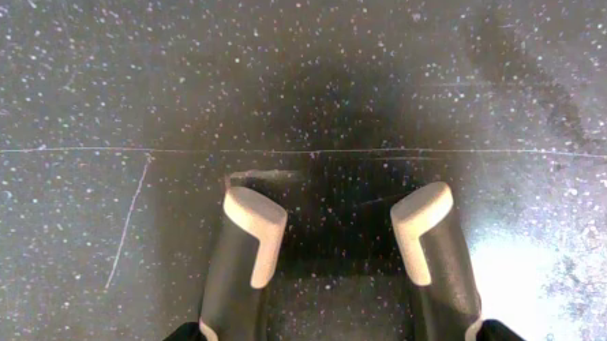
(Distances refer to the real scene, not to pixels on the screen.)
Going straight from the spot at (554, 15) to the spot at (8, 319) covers 5.3 in.
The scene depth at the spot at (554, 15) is 3.5 in.
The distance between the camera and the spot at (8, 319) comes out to 4.0 in.
